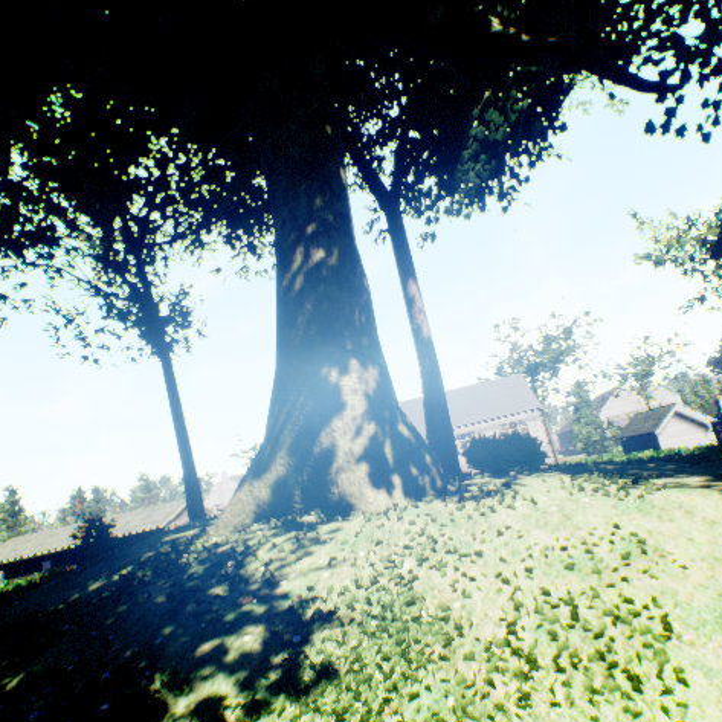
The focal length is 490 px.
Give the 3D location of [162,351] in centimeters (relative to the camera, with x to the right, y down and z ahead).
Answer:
(-891, -38, 2242)

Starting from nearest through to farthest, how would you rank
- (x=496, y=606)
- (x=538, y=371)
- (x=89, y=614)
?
(x=496, y=606), (x=89, y=614), (x=538, y=371)

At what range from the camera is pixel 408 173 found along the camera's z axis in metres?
15.0

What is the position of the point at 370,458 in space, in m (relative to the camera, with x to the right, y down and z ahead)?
(0.18, 1.76, 8.71)

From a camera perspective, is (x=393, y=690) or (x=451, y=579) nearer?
(x=393, y=690)

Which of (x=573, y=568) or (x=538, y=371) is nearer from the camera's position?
(x=573, y=568)

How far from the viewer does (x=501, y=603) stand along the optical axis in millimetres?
4828

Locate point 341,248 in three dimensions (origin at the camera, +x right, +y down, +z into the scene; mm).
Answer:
(-376, -2245, 9869)

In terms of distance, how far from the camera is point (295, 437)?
9.20 metres

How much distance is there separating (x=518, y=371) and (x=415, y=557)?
64.7 meters

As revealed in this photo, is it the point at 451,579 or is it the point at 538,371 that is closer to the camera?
the point at 451,579

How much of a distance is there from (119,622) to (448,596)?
5082mm

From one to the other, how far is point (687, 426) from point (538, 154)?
4487 cm

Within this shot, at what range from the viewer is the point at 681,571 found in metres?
4.82

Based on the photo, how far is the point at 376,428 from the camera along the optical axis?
9031 mm

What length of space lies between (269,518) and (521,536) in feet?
16.1

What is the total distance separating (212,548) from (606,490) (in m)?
6.61

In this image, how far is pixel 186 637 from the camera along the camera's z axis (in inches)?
227

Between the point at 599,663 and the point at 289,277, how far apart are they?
7.89m

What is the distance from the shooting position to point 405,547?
6.48 metres

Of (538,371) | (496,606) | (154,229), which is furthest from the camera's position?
(538,371)

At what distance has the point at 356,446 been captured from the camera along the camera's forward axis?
865 centimetres

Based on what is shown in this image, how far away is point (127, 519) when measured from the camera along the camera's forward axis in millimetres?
51780
